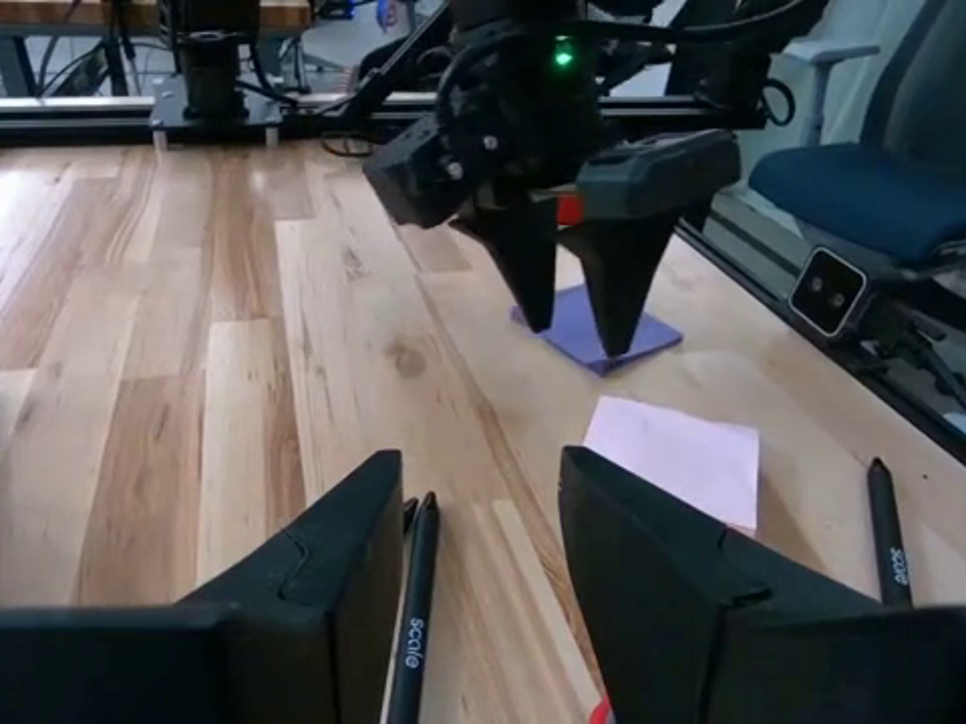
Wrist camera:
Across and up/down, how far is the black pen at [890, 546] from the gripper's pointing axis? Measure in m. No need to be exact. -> 0.18 to the right / 0.11 down
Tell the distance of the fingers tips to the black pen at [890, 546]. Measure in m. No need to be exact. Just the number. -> 0.25
